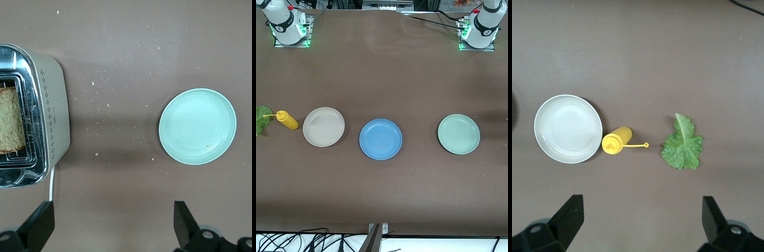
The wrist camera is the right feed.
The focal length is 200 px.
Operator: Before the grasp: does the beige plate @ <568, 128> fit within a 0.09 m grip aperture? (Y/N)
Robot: N
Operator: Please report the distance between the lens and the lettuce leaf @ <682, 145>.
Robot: Around 0.574 m
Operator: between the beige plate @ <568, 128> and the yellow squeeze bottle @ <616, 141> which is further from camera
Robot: The beige plate
